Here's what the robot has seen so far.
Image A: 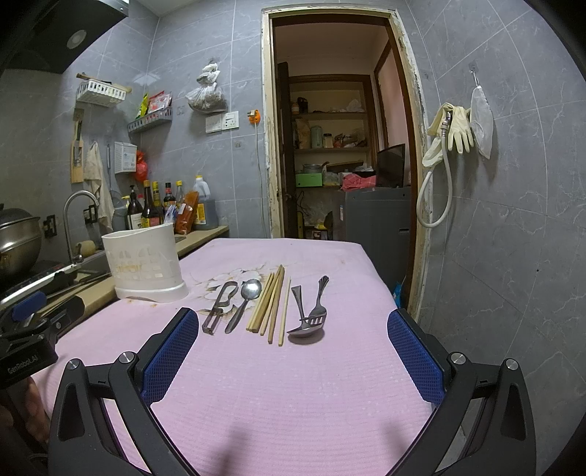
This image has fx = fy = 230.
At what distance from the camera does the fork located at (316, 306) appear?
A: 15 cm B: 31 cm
B

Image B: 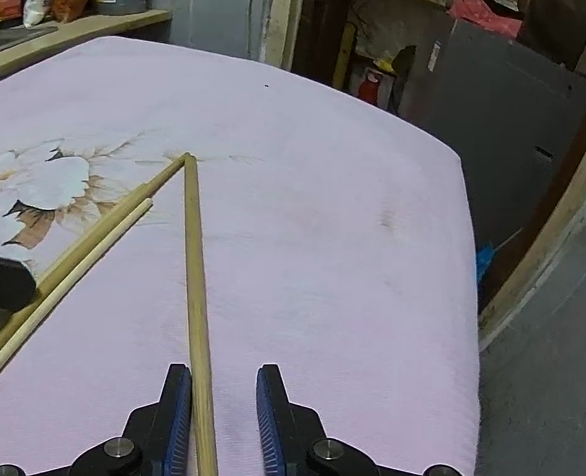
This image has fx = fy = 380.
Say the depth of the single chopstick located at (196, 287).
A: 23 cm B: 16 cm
B

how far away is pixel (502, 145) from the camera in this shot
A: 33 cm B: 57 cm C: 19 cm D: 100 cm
D

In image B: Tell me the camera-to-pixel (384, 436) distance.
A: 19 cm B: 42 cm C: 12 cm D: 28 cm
C

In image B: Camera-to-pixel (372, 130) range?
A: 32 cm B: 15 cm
A

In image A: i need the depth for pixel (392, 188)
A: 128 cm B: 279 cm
A

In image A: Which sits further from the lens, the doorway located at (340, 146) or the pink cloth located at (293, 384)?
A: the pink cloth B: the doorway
B

